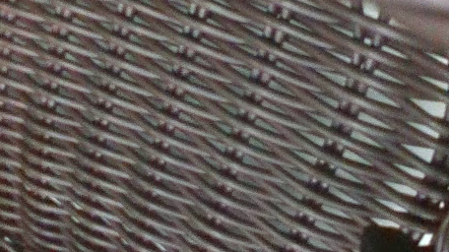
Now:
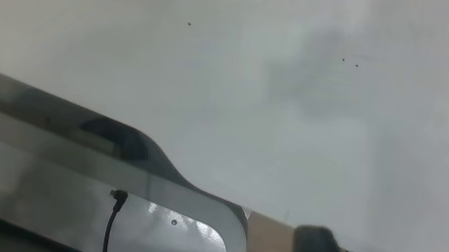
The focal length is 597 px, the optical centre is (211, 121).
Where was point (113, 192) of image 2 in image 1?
out of view
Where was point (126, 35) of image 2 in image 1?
out of view
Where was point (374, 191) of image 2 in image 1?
out of view
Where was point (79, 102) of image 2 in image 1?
out of view
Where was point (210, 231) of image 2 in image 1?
out of view
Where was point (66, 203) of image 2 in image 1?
out of view
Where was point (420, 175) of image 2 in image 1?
out of view
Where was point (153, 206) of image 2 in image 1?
out of view
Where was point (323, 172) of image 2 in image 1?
out of view
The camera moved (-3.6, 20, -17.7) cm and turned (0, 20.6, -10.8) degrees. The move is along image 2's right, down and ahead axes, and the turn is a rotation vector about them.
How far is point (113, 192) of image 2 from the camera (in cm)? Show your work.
Same point in image 1: out of view, so can't triangulate
Depth by eye ≈ 77.9 cm
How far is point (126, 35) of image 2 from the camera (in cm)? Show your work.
Same point in image 1: out of view, so can't triangulate
Depth by eye ≈ 41.7 cm
